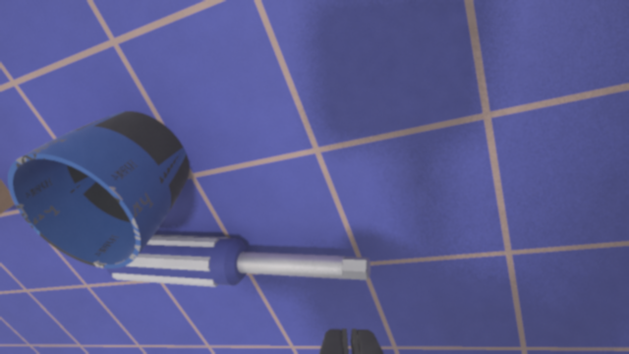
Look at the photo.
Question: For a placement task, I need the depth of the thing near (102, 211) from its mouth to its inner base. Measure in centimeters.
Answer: 3.8cm.

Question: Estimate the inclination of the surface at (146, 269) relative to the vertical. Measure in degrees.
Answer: 85 degrees.

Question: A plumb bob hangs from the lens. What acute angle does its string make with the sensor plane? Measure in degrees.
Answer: 53 degrees.

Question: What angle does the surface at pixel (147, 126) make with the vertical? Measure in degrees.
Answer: 9 degrees.

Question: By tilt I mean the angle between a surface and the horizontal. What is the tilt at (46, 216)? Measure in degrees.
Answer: 88 degrees.

